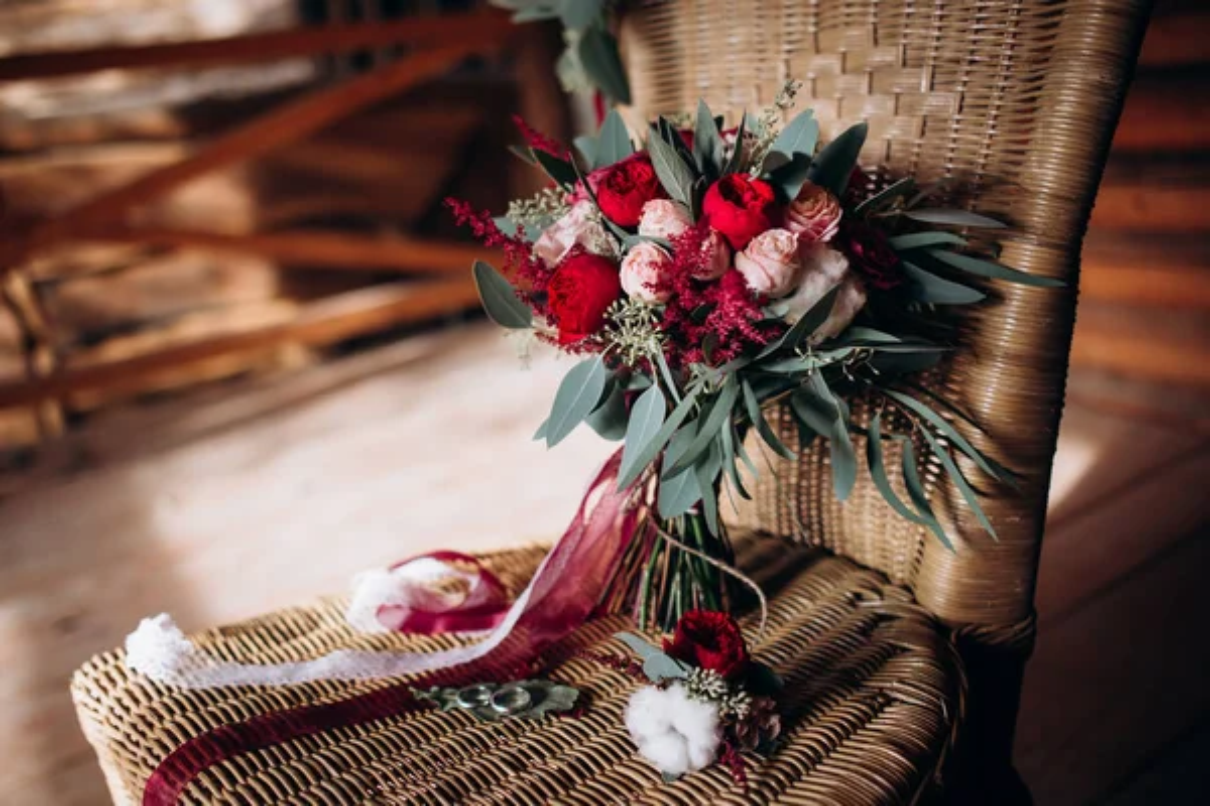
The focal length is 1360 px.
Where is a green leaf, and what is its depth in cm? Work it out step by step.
Location: (993, 271)
Edges: (928, 252), (1059, 287)
Span in the image = sqrt((1059 - 928)**2 + (287 - 252)**2) = 136 px
Real span ~ 8.9 cm
Depth = focal length * real span / span in the image = 1360 * 8.9 / 136 = 89.0 cm
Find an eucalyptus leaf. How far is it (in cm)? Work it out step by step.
Location: (950, 434)
Edges: (884, 389), (1007, 478)
Span in the image = sqrt((1007 - 884)**2 + (478 - 389)**2) = 152 px
Real span ~ 10.4 cm
Depth = focal length * real span / span in the image = 1360 * 10.4 / 152 = 93.1 cm
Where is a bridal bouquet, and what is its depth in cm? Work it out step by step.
Location: (733, 321)
Edges: (450, 200), (1007, 474)
Span in the image = sqrt((1007 - 450)**2 + (474 - 200)**2) = 621 px
Real span ~ 40.5 cm
Depth = focal length * real span / span in the image = 1360 * 40.5 / 621 = 88.7 cm
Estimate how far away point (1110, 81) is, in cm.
86.2
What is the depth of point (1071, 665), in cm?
133.0
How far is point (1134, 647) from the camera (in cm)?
134.7
